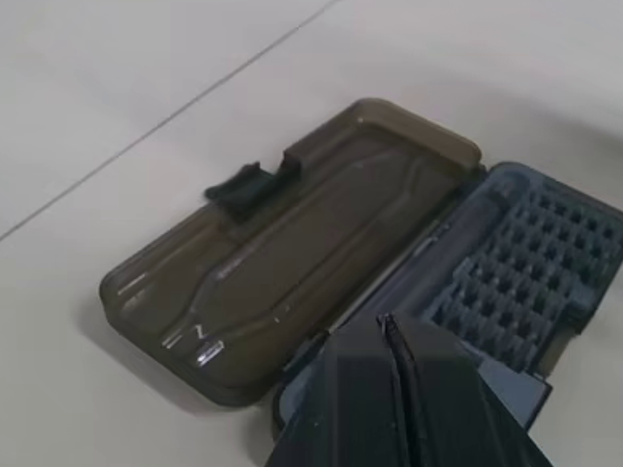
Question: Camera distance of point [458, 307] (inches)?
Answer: 10.1 inches

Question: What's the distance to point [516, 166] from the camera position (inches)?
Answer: 12.8 inches

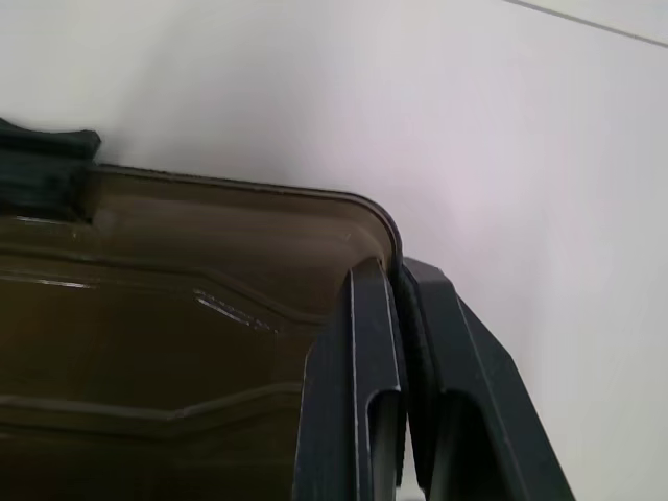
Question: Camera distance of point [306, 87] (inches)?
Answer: 5.5 inches

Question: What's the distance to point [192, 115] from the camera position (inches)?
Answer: 5.1 inches

